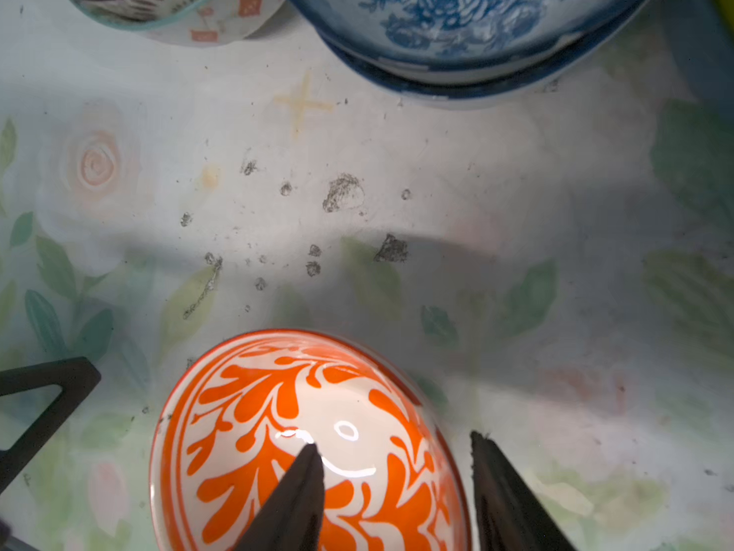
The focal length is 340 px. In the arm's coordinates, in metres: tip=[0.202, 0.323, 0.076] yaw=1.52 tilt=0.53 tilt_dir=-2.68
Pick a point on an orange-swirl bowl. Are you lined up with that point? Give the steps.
Orange-swirl bowl: pixel (270, 410)
Where the gripper would land: (427, 374)
Gap right in the picture ≈ -0.061 m
Gap up in the picture ≈ -0.009 m
Picture right, in the arm's axes = (cos(yaw), sin(yaw)) = (cos(1.52), sin(1.52)) = (0.051, 0.999)
Picture up, in the arm's axes = (-sin(yaw), cos(yaw)) = (-0.999, 0.051)
Move = gap right · picture right + gap up · picture up = -0.061 · (0.051, 0.999) + (-0.009) · (-0.999, 0.051) = (0.006, -0.061) m
New position = tip + move = (0.202, 0.323) + (0.006, -0.061) = (0.208, 0.262) m
Length of the move = √(0.006² + (-0.061)²) = 0.061 m
Lined up (within 0.02 m)? 0.061 ≥ 0.02, so no
